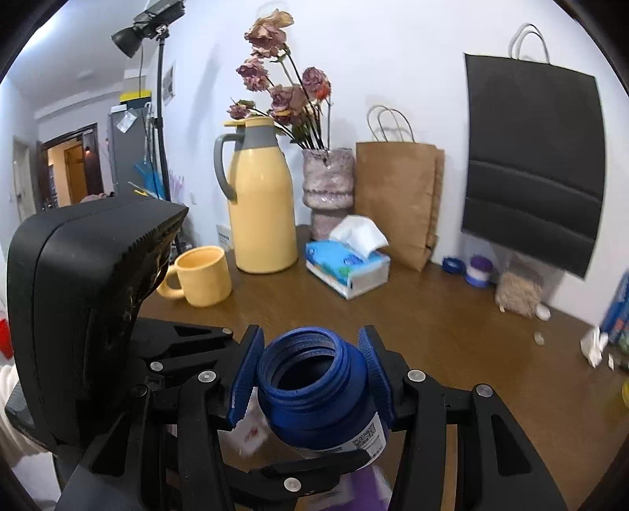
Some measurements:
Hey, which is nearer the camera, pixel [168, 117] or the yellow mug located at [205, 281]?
the yellow mug located at [205, 281]

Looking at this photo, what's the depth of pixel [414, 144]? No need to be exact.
41 cm

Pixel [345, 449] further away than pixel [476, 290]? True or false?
false

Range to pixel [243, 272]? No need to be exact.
49 cm

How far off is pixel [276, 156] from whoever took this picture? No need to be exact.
42 cm

